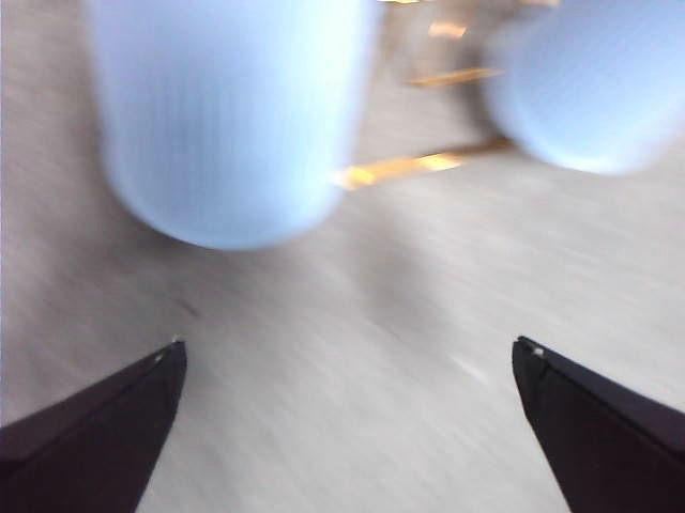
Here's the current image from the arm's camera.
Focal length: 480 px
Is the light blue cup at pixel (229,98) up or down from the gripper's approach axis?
up
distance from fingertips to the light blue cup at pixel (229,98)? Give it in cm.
7.4
